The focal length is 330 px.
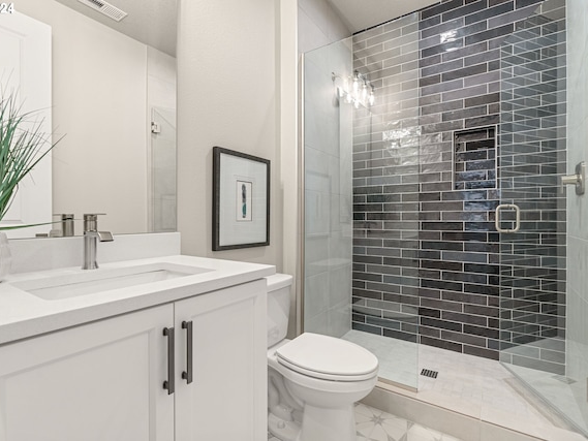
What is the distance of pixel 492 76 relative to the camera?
92.0 inches

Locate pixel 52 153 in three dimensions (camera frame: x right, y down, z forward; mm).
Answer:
(-783, -218, 1065)

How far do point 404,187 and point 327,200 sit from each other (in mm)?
529

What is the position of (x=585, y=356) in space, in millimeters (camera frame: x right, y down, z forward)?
(1339, 627, 1473)

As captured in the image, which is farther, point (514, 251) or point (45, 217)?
point (514, 251)

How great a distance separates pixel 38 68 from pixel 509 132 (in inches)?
92.8

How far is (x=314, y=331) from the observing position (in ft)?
7.14

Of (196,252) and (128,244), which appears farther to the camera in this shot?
(196,252)

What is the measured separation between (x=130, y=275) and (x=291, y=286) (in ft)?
3.89

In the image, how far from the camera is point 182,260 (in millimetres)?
1270

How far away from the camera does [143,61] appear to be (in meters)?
1.34

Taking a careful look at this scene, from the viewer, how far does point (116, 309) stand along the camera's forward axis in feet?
2.19

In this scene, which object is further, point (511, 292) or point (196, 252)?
point (511, 292)

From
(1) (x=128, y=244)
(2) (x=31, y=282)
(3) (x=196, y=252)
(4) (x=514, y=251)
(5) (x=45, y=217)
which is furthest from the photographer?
(4) (x=514, y=251)

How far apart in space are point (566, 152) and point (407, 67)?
1.06 m

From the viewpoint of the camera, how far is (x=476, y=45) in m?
2.39

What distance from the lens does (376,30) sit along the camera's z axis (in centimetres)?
215

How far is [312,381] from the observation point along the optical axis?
52.1 inches

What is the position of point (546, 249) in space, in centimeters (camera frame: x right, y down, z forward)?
(141, 16, 179)

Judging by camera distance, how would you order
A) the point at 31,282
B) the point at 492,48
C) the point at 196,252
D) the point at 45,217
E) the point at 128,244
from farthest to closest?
1. the point at 492,48
2. the point at 196,252
3. the point at 128,244
4. the point at 45,217
5. the point at 31,282

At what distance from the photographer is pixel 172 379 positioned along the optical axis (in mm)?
766

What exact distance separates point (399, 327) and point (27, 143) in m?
2.12

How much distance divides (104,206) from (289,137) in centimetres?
124
